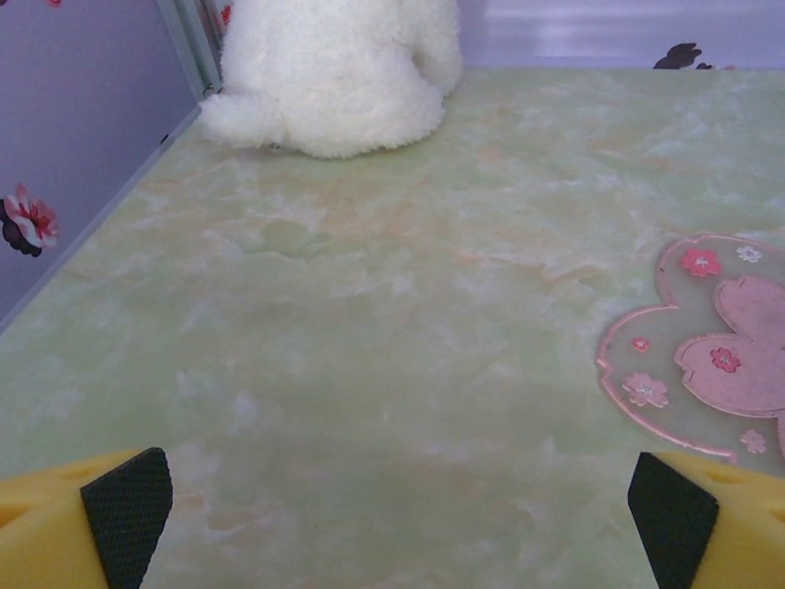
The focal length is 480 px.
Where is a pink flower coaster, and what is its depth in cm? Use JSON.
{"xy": [716, 344], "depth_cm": 18.9}
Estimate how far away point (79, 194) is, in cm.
33.4
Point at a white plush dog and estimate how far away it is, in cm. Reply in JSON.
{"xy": [331, 68], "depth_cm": 25.3}
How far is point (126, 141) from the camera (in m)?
0.37
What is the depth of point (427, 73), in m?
0.30
